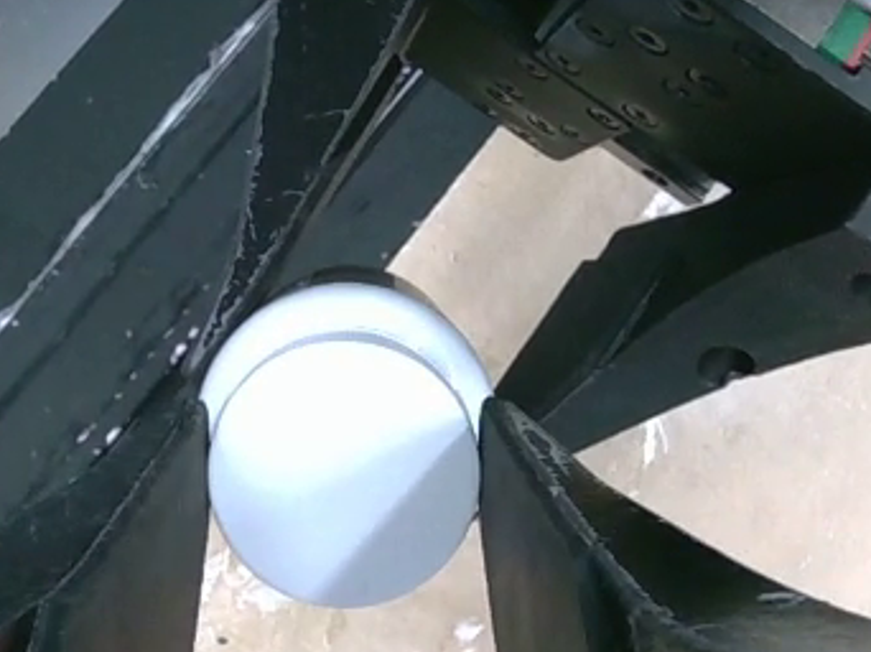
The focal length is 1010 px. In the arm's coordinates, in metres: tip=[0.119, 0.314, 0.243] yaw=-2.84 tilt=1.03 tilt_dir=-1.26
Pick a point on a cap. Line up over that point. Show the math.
Cap: at (339, 472)
Going straight down, the gripper lands at: (344, 423)
Gap right in the picture ≈ 0.000 m
Gap up in the picture ≈ -0.006 m
Picture right, in the arm's axes = (cos(yaw), sin(yaw)) = (cos(-2.84), sin(-2.84)) = (-0.955, -0.297)
Picture up, in the arm's axes = (-sin(yaw), cos(yaw)) = (0.297, -0.955)
Move = gap right * picture right + gap up * picture up = 0.000 * (-0.955, -0.297) + (-0.006) * (0.297, -0.955) = (-0.002, 0.006) m
Goal = tip + move = (0.119, 0.314) + (-0.002, 0.006) = (0.117, 0.320) m
Length of the move = sqrt((-0.002)^2 + 0.006^2) = 0.006 m
Already lined up (within 0.02 m)? 0.006 < 0.02, so yes
